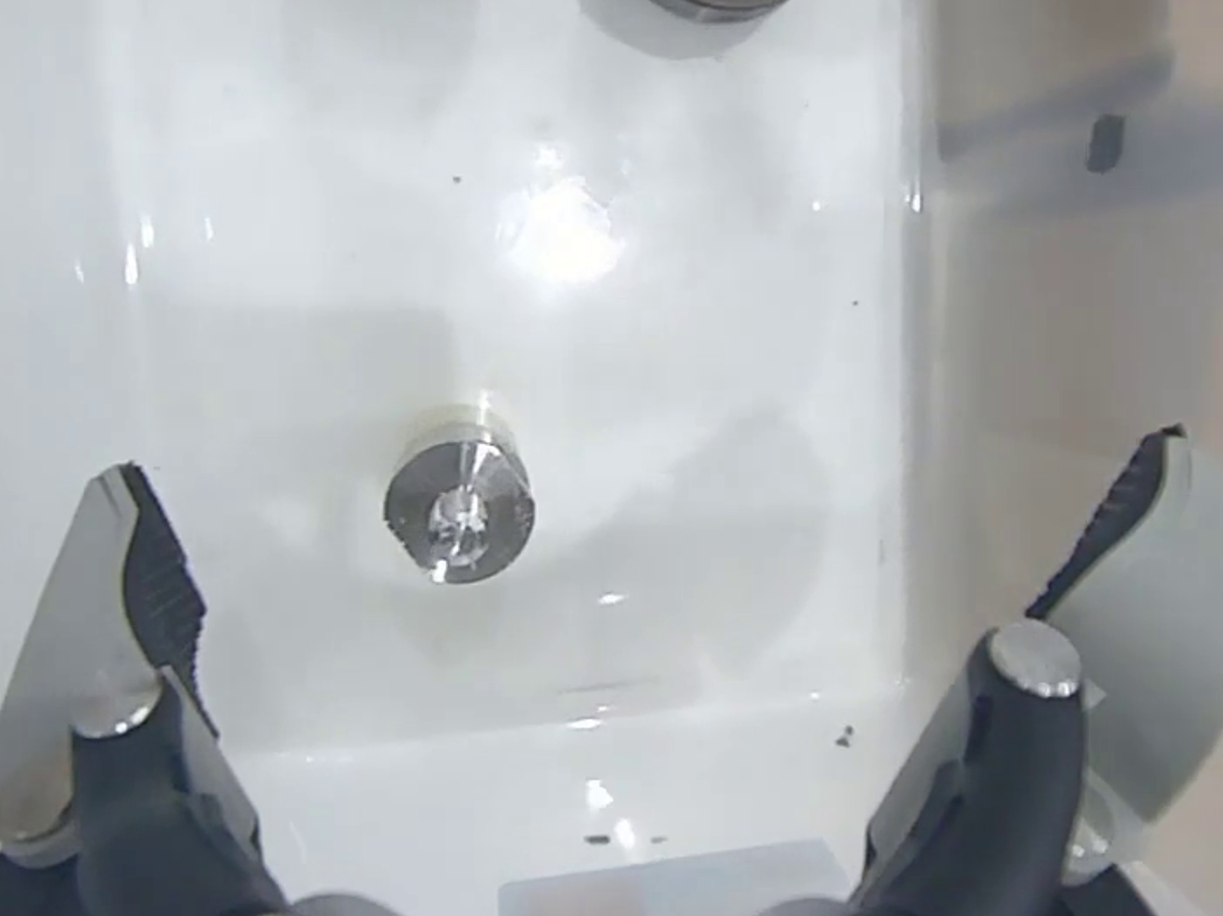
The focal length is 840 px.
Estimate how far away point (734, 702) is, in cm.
20.2
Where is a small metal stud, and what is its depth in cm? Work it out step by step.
Location: (464, 511)
Edges: (427, 438), (495, 575)
Size in pixels = √((495 - 427)² + (575 - 438)²) = 153 px
Real size ≈ 2.6 cm
Depth = focal length × real size / size in pixels = 840 × 2.6 / 153 = 14.3 cm
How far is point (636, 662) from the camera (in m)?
0.20
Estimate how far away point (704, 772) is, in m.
0.20
